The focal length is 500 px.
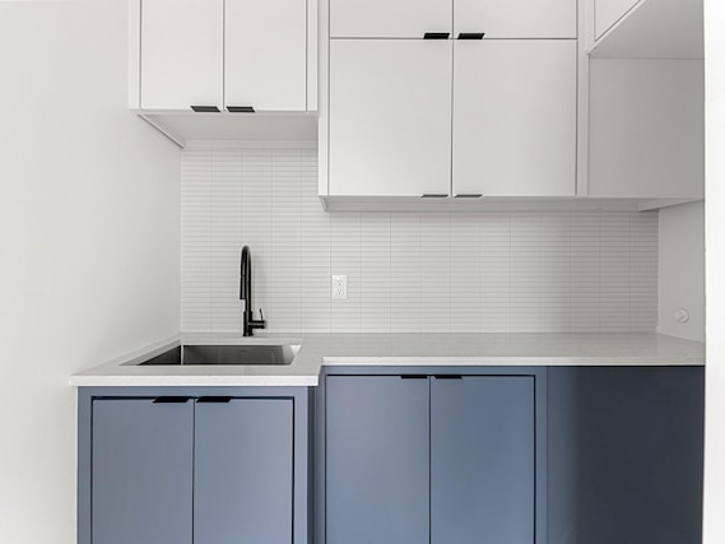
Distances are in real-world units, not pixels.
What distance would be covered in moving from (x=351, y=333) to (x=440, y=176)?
2.58 feet

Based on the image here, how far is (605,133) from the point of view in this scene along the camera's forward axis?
1866 millimetres

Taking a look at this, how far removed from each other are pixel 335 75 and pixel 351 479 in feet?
4.66

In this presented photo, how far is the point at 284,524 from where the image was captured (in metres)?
1.40

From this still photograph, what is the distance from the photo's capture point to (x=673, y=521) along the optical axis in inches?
66.3

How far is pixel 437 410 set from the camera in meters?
1.64

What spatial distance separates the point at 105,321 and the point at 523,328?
168 centimetres

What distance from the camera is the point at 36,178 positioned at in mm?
1188

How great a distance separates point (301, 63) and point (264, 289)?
3.15 feet

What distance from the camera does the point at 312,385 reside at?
4.53 feet

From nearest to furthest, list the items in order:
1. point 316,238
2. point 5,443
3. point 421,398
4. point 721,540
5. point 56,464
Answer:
point 721,540 < point 5,443 < point 56,464 < point 421,398 < point 316,238

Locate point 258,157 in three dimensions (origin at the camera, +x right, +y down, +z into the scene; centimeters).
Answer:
(-47, -51, 221)

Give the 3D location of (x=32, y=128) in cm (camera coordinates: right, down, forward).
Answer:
(-79, -34, 117)

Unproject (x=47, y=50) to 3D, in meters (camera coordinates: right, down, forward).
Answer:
(-0.79, -0.56, 1.23)

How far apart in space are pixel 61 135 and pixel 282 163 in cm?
103

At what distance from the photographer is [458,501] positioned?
164 cm

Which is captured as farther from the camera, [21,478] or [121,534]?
[121,534]

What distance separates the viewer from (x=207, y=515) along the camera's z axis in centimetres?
139

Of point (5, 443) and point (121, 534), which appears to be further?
point (121, 534)

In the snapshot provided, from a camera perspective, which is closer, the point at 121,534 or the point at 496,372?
the point at 121,534

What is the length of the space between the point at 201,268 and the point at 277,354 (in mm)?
537

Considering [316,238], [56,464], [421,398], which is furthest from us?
[316,238]

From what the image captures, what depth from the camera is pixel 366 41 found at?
182 cm
